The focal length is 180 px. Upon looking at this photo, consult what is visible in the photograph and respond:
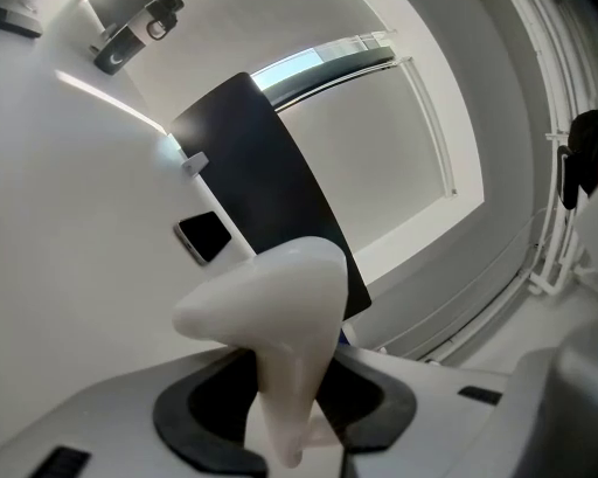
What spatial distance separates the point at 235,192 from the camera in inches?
16.11

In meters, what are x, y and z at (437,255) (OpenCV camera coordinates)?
(0.622, 0.058, 0.686)

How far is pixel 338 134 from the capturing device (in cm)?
65.2

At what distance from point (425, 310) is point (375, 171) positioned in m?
0.788

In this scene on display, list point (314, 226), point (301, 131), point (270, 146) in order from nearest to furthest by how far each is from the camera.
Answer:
point (270, 146), point (314, 226), point (301, 131)

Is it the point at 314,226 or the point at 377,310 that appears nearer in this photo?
the point at 314,226

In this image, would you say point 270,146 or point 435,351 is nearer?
point 270,146

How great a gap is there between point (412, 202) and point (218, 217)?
2.865 ft

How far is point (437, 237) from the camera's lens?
2.143 feet

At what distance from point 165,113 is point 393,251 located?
3.030 feet

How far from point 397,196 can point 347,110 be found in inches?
17.24

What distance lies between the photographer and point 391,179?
29.50 inches

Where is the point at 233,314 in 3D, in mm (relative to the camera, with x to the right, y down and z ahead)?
(-32, 37, 77)

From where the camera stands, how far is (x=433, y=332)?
95.8 centimetres

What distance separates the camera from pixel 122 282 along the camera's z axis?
0.104 meters

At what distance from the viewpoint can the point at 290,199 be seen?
0.437m

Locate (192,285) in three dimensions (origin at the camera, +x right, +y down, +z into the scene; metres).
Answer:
(-0.133, 0.056, 0.189)

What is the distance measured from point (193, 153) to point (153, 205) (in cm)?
23.6

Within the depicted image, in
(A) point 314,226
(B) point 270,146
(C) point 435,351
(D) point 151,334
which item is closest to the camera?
(D) point 151,334

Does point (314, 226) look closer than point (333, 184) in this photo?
Yes

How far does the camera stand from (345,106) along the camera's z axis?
0.619 meters

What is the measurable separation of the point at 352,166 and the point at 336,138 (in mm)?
127

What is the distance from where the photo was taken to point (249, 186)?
41.1 centimetres
